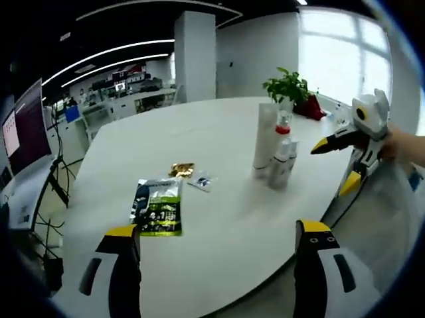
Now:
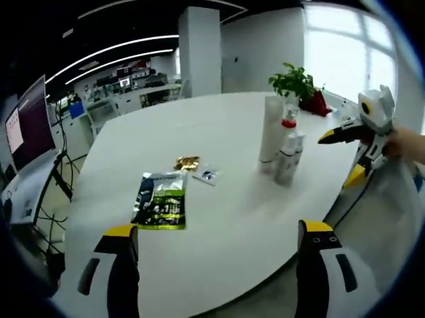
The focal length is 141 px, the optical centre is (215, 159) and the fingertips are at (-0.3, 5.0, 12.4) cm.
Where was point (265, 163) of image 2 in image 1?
[259, 169]
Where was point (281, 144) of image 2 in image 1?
[275, 150]
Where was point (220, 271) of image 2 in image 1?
[217, 275]
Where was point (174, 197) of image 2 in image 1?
[170, 204]
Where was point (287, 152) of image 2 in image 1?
[281, 158]
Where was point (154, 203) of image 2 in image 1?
[150, 210]
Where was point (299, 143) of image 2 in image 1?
[292, 149]
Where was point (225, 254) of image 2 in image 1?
[221, 258]
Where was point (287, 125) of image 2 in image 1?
[281, 131]
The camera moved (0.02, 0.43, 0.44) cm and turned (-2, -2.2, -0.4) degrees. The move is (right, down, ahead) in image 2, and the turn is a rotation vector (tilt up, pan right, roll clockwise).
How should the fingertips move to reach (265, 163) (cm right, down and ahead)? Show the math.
Match in image 1: (259, 169)
Lens distortion: small
Corrected for the turn = (259, 169) rotated by (2, 2.2, 0.4) degrees = (265, 164)
Disparity in y = 164 - 163 = 1 px, too small to triangulate
Estimated depth ≈ 32.9 cm
Right of the camera ≈ 12.1 cm
Down from the camera ≈ 1.0 cm
From the fingertips = (right, down, depth) - fingertips = (12.1, 1.0, 32.9) - (-0.3, 5.0, 12.4) = (12.4, -4.0, 20.5) cm
Between the fingers? no
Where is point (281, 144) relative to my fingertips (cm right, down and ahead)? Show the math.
Match in image 1: (275, 150)
Lens distortion: small
Corrected for the turn = (275, 150) rotated by (2, 2.2, 0.4) degrees = (282, 145)
Disparity in x = 282 - 281 = 1 px, too small to triangulate
Estimated depth ≈ 31.4 cm
Right of the camera ≈ 16.0 cm
Down from the camera ≈ -3.6 cm
From the fingertips = (right, down, depth) - fingertips = (16.0, -3.6, 31.4) - (-0.3, 5.0, 12.4) = (16.3, -8.6, 19.0) cm
Between the fingers? no
